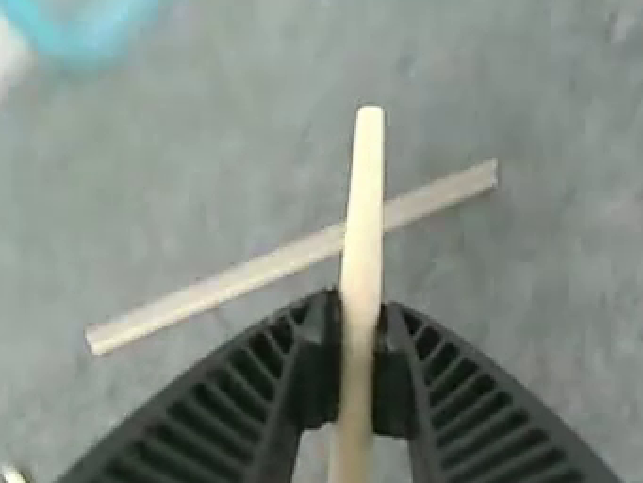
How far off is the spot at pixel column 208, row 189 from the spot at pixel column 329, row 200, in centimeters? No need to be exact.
6 centimeters
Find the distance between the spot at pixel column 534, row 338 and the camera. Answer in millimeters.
338 millimeters
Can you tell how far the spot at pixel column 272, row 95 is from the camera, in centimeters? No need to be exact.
41 centimeters
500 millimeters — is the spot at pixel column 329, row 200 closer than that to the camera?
yes
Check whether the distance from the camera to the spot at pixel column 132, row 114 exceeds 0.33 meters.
yes
